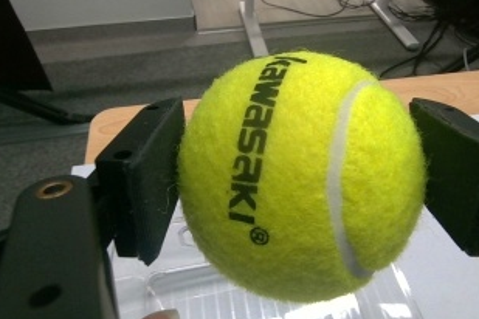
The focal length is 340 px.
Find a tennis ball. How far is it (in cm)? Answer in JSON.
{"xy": [303, 163], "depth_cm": 7.6}
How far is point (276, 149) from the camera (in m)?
0.08
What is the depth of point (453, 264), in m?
0.27
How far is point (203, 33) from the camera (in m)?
1.69
